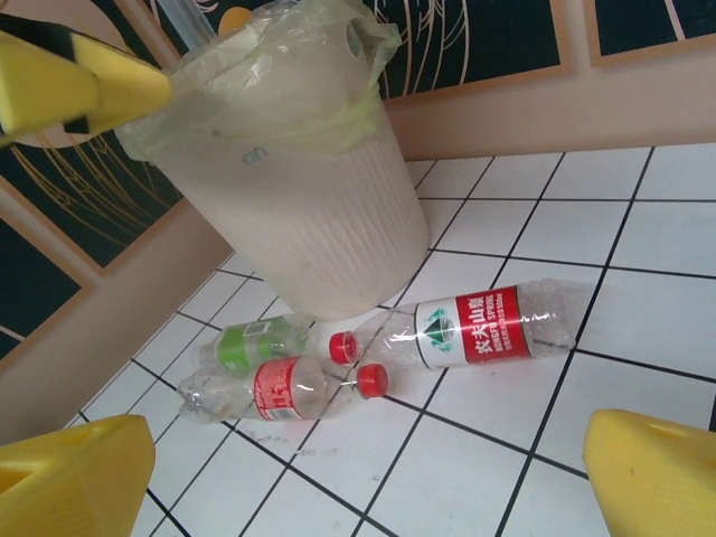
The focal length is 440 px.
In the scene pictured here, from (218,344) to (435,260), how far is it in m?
0.277

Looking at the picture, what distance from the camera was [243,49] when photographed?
1.811 feet

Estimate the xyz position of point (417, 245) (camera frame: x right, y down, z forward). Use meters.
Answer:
(0.073, -0.033, 0.534)

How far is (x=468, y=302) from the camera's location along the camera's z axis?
381 millimetres

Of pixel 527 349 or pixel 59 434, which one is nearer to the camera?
pixel 59 434

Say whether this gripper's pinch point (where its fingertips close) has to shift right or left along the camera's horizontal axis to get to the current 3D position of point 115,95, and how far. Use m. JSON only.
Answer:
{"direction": "left", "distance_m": 0.152}

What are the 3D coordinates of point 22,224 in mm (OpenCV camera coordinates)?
(-491, -72, 642)

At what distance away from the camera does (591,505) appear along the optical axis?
0.964 ft

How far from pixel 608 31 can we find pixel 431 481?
485mm

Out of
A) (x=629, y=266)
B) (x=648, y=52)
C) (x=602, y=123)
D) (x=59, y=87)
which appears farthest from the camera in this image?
(x=602, y=123)

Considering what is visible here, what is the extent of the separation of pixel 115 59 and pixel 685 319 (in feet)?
1.477

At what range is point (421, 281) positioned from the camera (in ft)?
1.721

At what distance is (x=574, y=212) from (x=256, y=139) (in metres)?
0.353

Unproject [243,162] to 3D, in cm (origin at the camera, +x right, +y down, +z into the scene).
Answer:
(-10.0, -9.6, 38.4)

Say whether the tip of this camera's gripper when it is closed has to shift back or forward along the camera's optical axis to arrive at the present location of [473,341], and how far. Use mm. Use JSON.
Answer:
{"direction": "forward", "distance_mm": 277}

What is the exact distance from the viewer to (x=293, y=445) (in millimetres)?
435

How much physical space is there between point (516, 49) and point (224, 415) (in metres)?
0.542

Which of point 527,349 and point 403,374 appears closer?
point 527,349

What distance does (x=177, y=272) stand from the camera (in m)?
0.812

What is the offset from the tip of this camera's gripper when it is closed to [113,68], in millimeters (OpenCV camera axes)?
(-150, -158, 172)

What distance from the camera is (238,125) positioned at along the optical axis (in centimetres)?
35.6

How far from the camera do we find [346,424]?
42.5 cm

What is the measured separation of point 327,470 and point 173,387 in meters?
0.293

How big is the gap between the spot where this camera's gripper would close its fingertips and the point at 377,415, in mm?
340

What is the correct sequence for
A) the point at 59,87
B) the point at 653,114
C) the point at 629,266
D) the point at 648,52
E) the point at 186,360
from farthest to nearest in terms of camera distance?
the point at 186,360 > the point at 653,114 > the point at 648,52 > the point at 629,266 > the point at 59,87

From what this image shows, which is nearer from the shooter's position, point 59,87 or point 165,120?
point 59,87

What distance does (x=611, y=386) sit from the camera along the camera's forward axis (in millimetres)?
341
